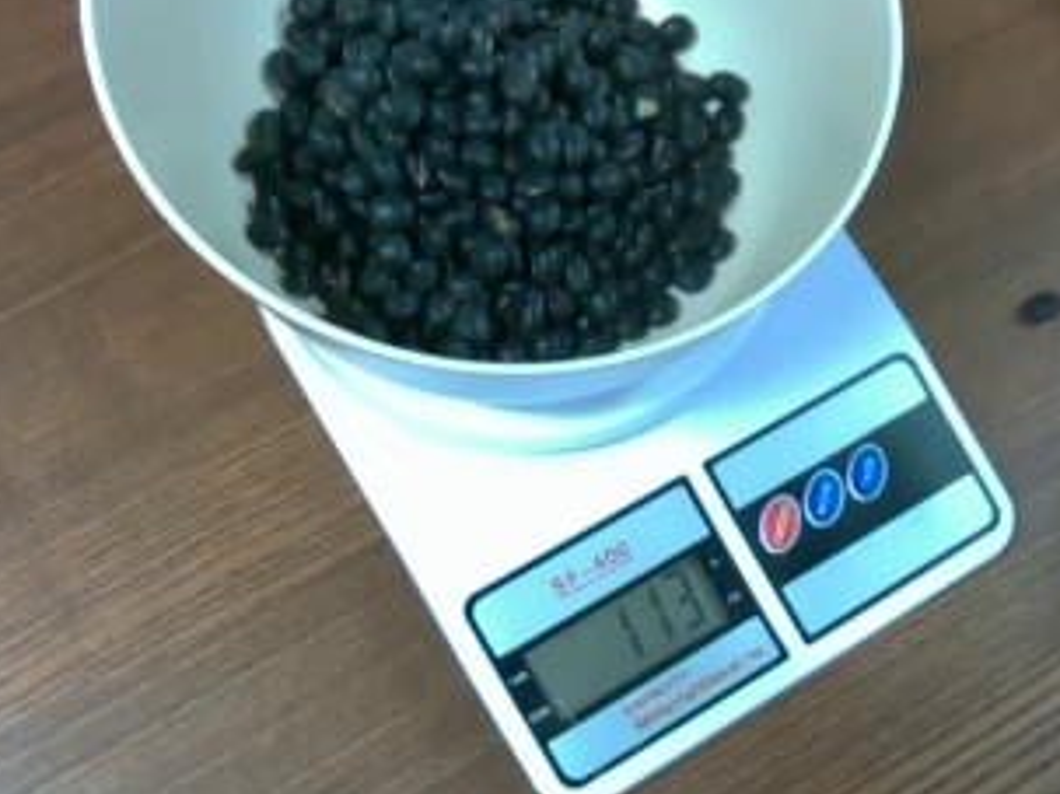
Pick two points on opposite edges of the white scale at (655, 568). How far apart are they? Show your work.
Physical size ≈ 15.0 cm
Edges: (415, 572), (891, 297)
Apparent size = √((891 - 415)² + (572 - 297)²) = 550 px
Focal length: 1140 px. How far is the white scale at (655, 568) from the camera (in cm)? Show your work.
Distance from the camera = focal length × physical size / apparent size = 1140 × 15.0 / 550 = 31.1 cm
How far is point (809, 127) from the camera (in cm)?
27.0
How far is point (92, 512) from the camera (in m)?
0.30
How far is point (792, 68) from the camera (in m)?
0.28
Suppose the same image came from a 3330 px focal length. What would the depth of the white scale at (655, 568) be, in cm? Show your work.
Distance from the camera = focal length × physical size / apparent size = 3330 × 15.0 / 550 = 90.8 cm
